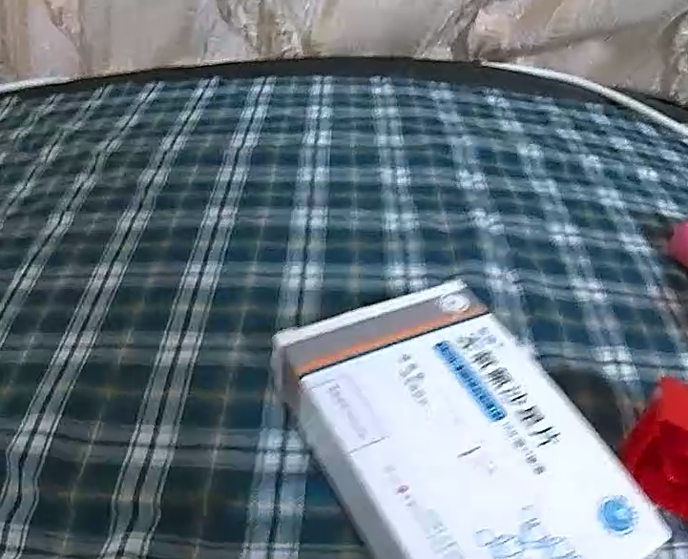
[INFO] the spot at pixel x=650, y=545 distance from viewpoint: 117 mm
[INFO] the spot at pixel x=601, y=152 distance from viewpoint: 335 mm
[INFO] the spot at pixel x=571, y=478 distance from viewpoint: 131 mm
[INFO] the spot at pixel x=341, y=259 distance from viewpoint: 229 mm
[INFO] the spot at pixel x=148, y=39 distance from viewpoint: 402 mm
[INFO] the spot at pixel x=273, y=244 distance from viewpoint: 236 mm
